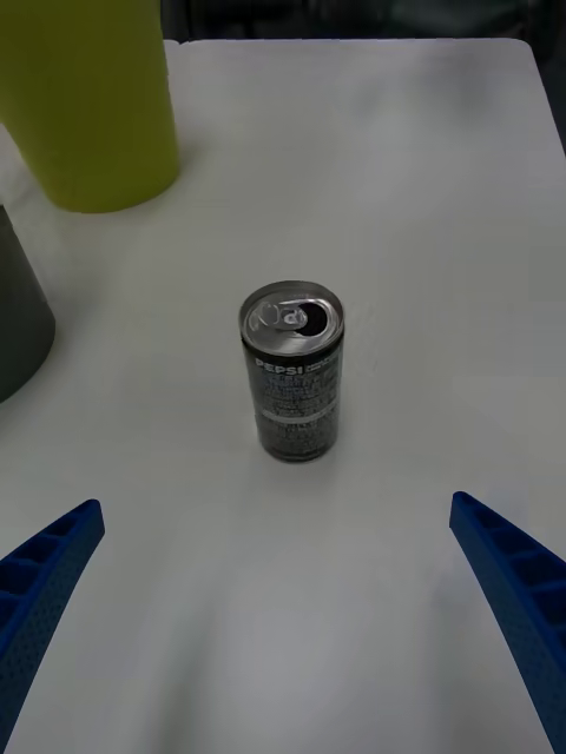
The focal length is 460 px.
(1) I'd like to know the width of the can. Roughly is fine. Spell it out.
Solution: forty-nine millimetres
